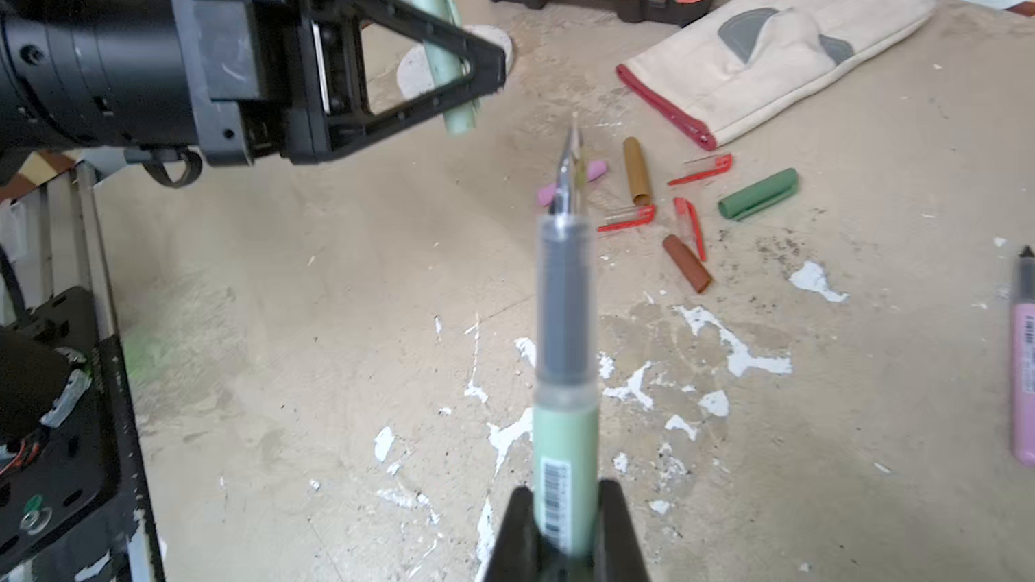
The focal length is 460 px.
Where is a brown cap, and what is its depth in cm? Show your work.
Location: (698, 275)
Edge pixels: (668, 235), (706, 288)
Apparent size = √((706 - 668)² + (288 - 235)²) = 65 px
Real size ≈ 4.1 cm
Distance = focal length × real size / apparent size = 460 × 4.1 / 65 = 29.0 cm
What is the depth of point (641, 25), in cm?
47.0
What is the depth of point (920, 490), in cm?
21.5
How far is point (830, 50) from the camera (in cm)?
37.4
